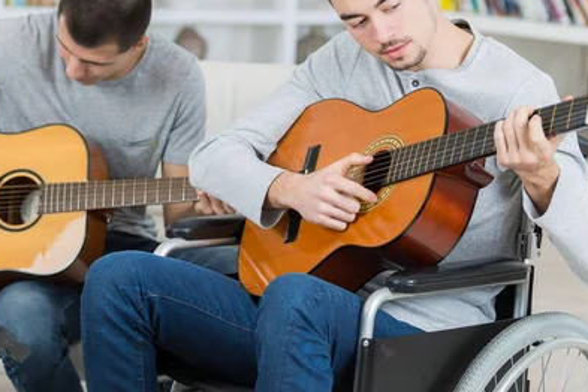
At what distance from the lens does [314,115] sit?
241 cm

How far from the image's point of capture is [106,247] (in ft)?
9.29

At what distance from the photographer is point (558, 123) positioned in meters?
1.92

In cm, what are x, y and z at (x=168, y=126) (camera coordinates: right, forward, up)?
(-24, 282, 13)

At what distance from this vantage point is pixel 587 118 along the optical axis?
1887 mm

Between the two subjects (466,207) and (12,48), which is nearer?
(466,207)

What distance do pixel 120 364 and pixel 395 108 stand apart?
0.56m

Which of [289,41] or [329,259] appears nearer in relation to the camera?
[329,259]

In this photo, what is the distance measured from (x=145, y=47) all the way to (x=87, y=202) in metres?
0.33

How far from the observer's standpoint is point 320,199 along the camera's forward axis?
2235mm

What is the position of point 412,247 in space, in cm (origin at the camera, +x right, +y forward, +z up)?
(17, 216, -7)

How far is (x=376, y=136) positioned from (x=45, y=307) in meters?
0.70

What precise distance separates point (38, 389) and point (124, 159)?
484mm

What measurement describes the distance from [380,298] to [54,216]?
82cm

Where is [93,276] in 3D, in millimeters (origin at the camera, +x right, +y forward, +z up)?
(-297, 2219, -119)

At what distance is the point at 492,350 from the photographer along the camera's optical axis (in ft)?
6.91

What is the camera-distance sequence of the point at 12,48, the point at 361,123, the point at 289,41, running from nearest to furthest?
1. the point at 361,123
2. the point at 12,48
3. the point at 289,41

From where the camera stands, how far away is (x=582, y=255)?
2.06 meters

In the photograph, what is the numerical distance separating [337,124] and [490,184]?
28cm

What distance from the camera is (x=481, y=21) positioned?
578 cm

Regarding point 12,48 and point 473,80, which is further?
point 12,48

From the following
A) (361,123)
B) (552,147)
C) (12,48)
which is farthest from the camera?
(12,48)

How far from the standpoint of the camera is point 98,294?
7.22 ft
